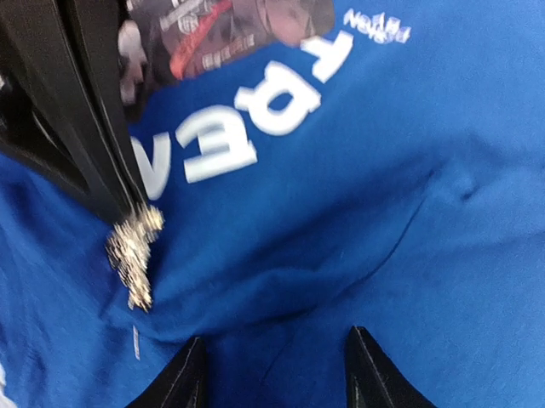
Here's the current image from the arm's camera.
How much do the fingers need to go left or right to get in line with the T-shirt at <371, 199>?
right 1.6 in
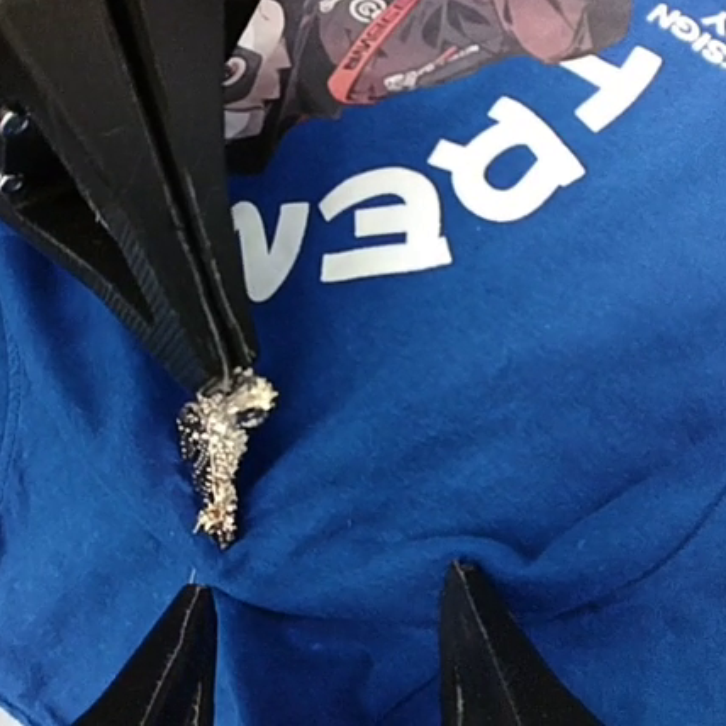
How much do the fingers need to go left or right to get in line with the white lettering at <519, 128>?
right 2.0 in
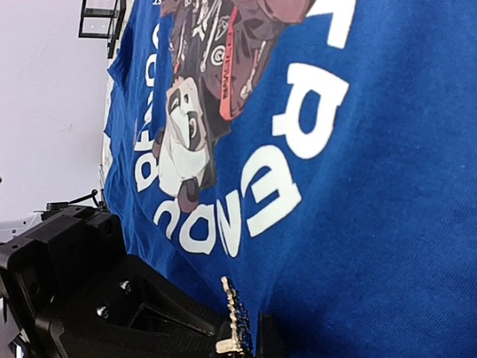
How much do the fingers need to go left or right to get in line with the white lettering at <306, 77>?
right 0.9 in
